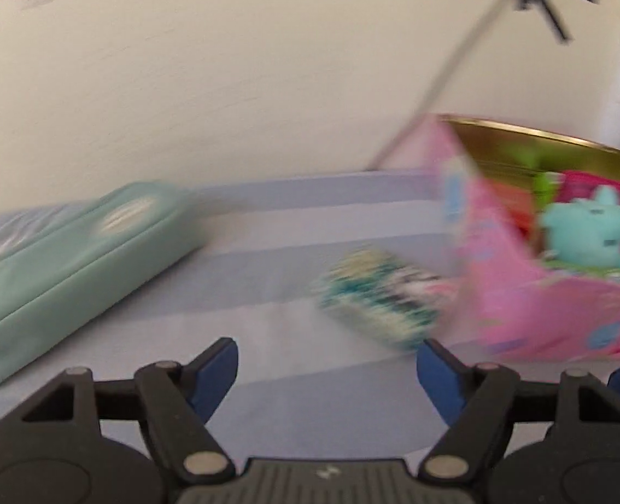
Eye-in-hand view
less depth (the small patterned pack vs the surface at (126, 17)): the small patterned pack
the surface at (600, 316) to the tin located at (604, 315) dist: 0.4 centimetres
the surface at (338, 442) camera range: 18.4 centimetres
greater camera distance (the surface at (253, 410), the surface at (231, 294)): the surface at (231, 294)
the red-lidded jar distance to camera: no red-lidded jar in view
